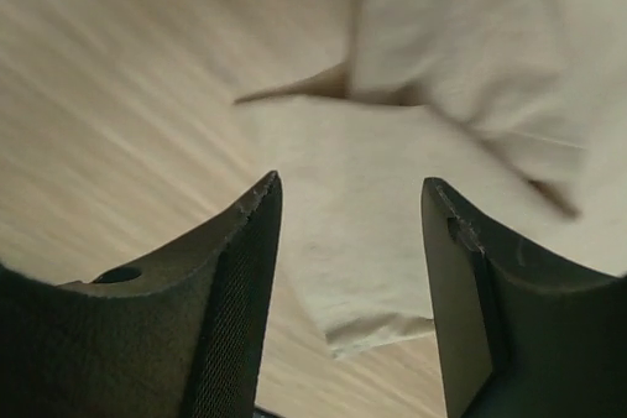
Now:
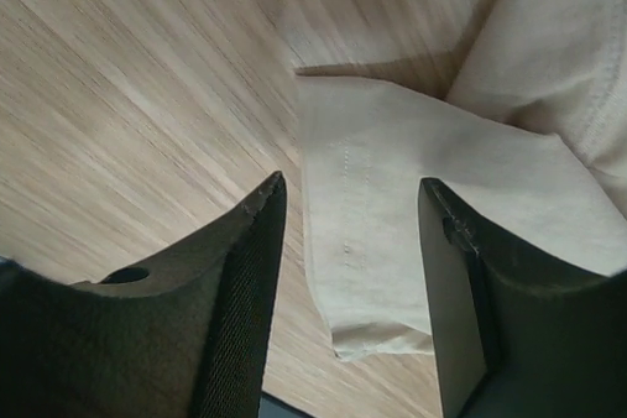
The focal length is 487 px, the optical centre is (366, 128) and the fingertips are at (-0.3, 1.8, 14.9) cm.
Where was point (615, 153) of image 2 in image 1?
[479, 114]
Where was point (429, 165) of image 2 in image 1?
[348, 152]
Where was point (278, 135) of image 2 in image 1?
[231, 155]
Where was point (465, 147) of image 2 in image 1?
[368, 131]
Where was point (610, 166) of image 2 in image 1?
[478, 123]
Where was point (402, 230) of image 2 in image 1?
[350, 217]
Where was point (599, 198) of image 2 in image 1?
[478, 150]
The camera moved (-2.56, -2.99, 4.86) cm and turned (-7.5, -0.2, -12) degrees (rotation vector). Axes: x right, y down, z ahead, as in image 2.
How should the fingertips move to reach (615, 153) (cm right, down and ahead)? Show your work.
In image 1: (479, 114)
Lens distortion: small
With the camera's turn undone = (479, 114) rotated by (7.5, 0.2, 12) degrees = (489, 74)
Parallax in x = 489 - 615 = -126 px
Pixels from centre = 489 - 366 = 123 px
Depth = (focal length · move right - pixels from centre · move ahead) / parallax = (487 · (-2.56) - 123 · 4.86) / (-126) = (-1246.72 - 597.78) / (-126) = -1844.5 / (-126) = 14.6 cm
Right of the camera = (x - centre x) · depth / focal length = (615 - 366) · 14.6 / 487 = 7.5 cm
Down from the camera = (y - centre y) · depth / focal length = (153 - 128) · 14.6 / 487 = 0.7 cm
From the fingertips = (right, down, depth) - fingertips = (7.5, 0.7, 14.6) - (-0.3, 1.8, 14.9) = (7.8, -1.1, -0.3) cm
Between the fingers? no
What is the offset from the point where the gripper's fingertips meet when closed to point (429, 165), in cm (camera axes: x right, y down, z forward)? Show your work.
In image 1: (348, 152)
Lens distortion: small
With the camera's turn undone = (348, 152) rotated by (7.5, 0.2, 12) degrees = (352, 85)
Parallax in y = 85 - 165 = -80 px
Pixels from centre = 85 - 128 = -43 px
Depth = (focal length · move down - pixels from centre · move ahead) / parallax = (487 · (-2.99) - (-43) · 4.86) / (-80) = (-1456.13 - (-208.98)) / (-80) = -1247.15 / (-80) = 15.6 cm
Right of the camera = (x - centre x) · depth / focal length = (429 - 366) · 15.6 / 487 = 2.0 cm
Down from the camera = (y - centre y) · depth / focal length = (165 - 128) · 15.6 / 487 = 1.2 cm
From the fingertips = (right, down, depth) - fingertips = (2.0, 1.2, 15.6) - (-0.3, 1.8, 14.9) = (2.3, -0.6, 0.7) cm
Between the fingers? maybe
